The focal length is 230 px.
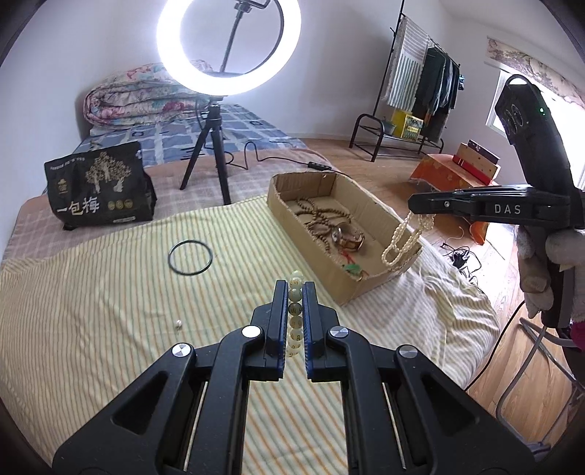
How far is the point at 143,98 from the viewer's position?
2.511 ft

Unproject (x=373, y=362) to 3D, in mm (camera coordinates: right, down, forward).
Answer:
(26, 43, 60)

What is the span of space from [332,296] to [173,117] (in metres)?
1.13

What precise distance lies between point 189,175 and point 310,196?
10.58 inches

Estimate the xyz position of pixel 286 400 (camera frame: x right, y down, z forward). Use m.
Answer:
(-0.007, 0.179, 0.186)

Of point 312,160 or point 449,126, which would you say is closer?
point 312,160

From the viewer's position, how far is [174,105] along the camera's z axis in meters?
0.89

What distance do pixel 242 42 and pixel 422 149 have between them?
9.084 ft

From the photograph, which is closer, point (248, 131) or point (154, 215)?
point (154, 215)

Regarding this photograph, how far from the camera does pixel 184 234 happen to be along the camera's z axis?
1.121 ft

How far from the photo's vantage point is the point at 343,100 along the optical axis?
1879 mm

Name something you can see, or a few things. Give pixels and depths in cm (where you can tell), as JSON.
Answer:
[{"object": "pearl necklace", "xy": [406, 238]}, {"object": "single small pearl", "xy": [178, 323], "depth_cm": 22.5}, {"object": "tripod", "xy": [229, 48], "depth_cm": 27.4}, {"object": "pale green bead bracelet", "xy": [295, 311]}, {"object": "yellow striped cloth", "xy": [110, 292], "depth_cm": 22.6}, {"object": "thin black ring", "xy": [190, 257]}]

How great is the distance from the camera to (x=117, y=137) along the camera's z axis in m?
0.70

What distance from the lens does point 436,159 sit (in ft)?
4.59

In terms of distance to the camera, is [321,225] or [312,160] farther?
[312,160]

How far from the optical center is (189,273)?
0.29 meters

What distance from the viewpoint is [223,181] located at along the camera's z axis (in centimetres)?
41.7

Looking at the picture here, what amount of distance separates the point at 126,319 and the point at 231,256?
183mm
